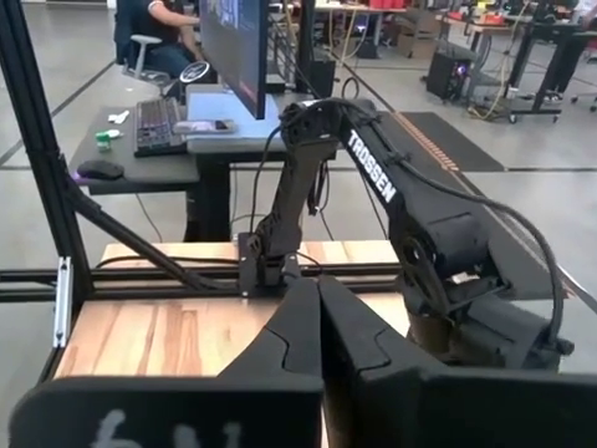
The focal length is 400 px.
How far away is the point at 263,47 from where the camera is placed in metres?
0.833

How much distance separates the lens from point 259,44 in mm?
826

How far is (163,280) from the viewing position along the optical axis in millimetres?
823

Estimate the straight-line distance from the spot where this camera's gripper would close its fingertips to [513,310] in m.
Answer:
0.311

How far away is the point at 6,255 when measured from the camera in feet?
7.125

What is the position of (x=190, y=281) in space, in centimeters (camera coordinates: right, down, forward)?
(-21.6, 11.6, 79.9)

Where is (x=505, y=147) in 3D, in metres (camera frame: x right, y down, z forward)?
(1.926, -0.713, 3.891)

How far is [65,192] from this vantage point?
2.119 feet

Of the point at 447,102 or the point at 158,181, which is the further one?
the point at 447,102

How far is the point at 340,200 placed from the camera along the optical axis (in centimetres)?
289.5

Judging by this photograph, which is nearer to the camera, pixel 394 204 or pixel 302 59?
pixel 394 204

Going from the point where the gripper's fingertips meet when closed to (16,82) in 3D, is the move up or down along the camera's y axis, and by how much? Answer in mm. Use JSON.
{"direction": "up", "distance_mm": 213}

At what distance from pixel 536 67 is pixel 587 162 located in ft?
5.691

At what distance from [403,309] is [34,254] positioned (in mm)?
2209

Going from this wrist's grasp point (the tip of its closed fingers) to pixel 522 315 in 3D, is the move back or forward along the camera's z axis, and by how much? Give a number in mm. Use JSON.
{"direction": "forward", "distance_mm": 240}

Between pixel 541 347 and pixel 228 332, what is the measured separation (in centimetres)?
51.7

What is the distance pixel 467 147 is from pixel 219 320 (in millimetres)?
3634

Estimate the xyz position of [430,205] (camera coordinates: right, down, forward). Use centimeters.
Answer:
(12.7, -1.7, 39.9)

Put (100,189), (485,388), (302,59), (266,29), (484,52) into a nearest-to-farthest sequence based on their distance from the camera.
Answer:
1. (485,388)
2. (266,29)
3. (100,189)
4. (302,59)
5. (484,52)

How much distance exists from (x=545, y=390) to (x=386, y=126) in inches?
18.26

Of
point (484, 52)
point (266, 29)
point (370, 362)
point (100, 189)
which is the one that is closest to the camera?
point (370, 362)

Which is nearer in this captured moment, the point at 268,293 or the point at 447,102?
the point at 268,293

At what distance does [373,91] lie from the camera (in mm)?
4966

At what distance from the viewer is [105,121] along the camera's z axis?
1.446 m

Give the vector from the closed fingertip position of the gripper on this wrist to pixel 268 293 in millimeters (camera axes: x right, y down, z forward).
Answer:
(-66, 120, 706)

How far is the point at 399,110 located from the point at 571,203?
6.834 feet

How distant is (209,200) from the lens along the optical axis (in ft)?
3.931
